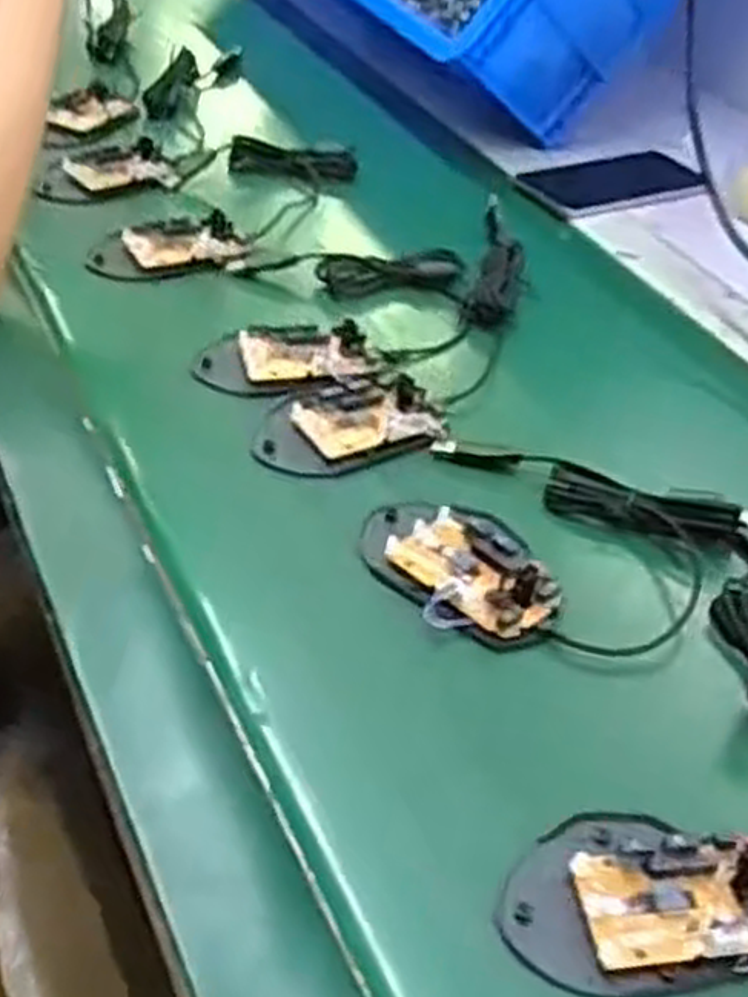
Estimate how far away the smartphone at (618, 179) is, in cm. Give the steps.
Edges: (527, 196), (690, 167)
Real size across the line of sight ~ 13.4 cm
Size in the image = sqrt((690 - 527)**2 + (196 - 167)**2) = 166 px
Focal length ~ 1150 px
Depth = focal length * real size / size in the image = 1150 * 13.4 / 166 = 92.8 cm
